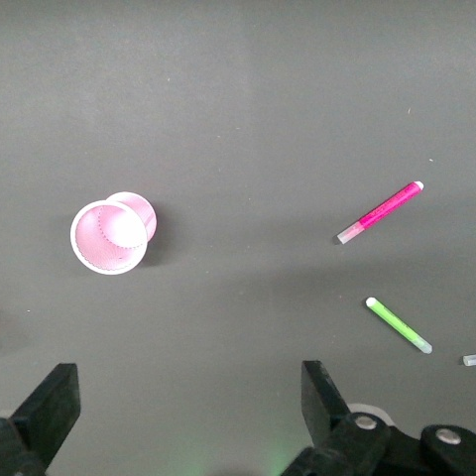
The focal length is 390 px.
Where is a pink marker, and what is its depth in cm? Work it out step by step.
Location: (366, 222)
Edges: (340, 240), (421, 183)
Apparent span = sqrt((421 - 340)**2 + (240 - 183)**2) = 99 px
Actual span ~ 13.3 cm
Distance = focal length * actual span / apparent span = 390 * 13.3 / 99 = 52.4 cm
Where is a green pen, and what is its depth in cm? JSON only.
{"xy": [382, 311], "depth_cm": 56.8}
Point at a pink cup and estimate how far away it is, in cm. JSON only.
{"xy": [112, 228], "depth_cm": 54.0}
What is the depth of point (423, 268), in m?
0.563
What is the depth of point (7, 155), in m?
0.520
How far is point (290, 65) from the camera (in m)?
0.491
